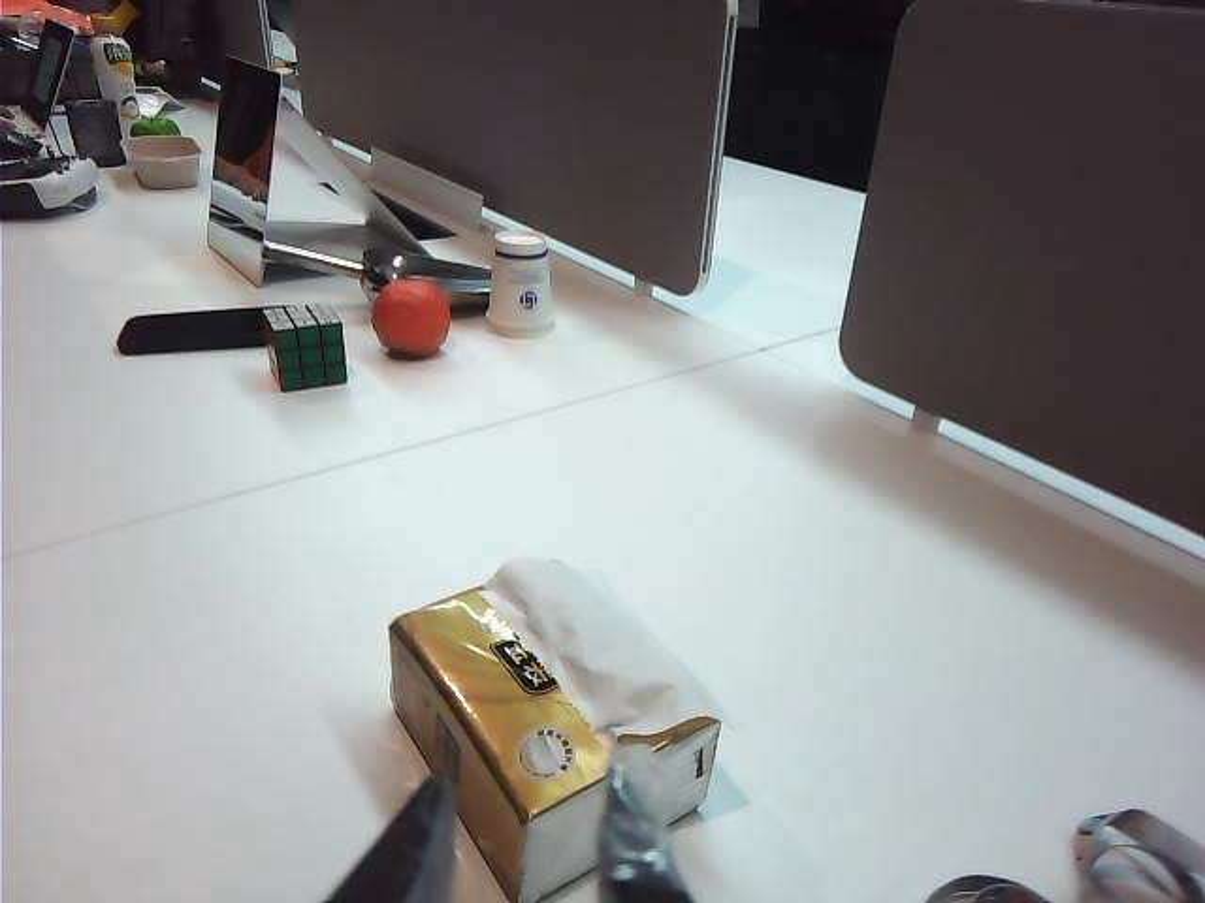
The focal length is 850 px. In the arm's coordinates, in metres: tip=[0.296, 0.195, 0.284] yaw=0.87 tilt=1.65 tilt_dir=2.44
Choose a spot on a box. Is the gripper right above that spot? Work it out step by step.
Box: at (492, 719)
Going straight down, the gripper lands: below the picture
Error right in the picture ≈ -0.032 m
Error up in the picture ≈ 0.201 m
Picture right, in the arm's axes = (cos(yaw), sin(yaw)) = (cos(0.87), sin(0.87)) = (0.645, 0.764)
Picture up, in the arm's axes = (-sin(yaw), cos(yaw)) = (-0.764, 0.645)
Move = error right * picture right + error up * picture up = -0.032 * (0.645, 0.764) + 0.201 * (-0.764, 0.645) = (-0.174, 0.105) m
Target = tip + move = (0.296, 0.195) + (-0.174, 0.105) = (0.122, 0.300) m
Distance to move = sqrt((-0.174)^2 + 0.105^2) = 0.203 m
Lined up (within 0.02 m)? 0.203 >= 0.02, so no
